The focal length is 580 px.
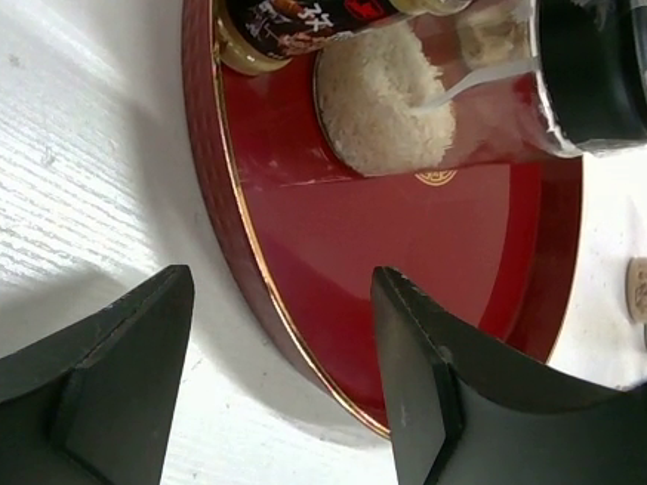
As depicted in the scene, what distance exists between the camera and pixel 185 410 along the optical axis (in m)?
0.175

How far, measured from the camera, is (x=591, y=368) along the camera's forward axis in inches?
18.23

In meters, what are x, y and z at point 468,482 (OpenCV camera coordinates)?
(0.017, 0.028, 0.069)

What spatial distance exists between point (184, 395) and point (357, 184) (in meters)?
0.109

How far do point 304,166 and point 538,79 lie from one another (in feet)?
0.280

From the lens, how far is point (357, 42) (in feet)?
0.664

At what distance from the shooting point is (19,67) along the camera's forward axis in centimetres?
13.7

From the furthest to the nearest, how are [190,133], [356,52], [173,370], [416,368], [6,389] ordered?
[356,52] > [190,133] > [173,370] > [416,368] > [6,389]

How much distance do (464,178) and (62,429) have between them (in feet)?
0.857

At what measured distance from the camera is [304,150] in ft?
0.699

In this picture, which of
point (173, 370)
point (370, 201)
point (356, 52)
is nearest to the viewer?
point (173, 370)

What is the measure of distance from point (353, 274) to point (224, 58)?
3.91 inches

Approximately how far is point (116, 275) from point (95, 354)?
0.073 m

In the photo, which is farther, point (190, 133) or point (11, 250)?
point (190, 133)

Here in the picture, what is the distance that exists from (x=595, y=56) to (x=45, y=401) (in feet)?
0.492

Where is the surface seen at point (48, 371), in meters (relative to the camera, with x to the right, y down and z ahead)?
(-0.039, 0.018, 0.080)

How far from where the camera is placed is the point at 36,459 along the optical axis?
0.067 metres

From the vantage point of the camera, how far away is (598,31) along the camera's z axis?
0.490 feet

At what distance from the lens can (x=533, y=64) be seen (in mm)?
165

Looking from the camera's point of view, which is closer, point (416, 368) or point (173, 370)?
point (416, 368)

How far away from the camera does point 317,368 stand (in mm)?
184

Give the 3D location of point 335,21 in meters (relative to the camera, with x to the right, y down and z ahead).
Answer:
(0.003, -0.059, 0.152)

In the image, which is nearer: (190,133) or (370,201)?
(190,133)
